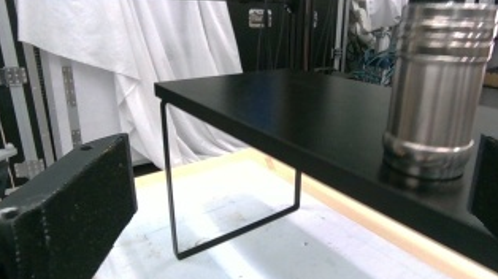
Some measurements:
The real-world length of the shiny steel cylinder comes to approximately 76 mm.
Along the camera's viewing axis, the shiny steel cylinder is 142 mm out.
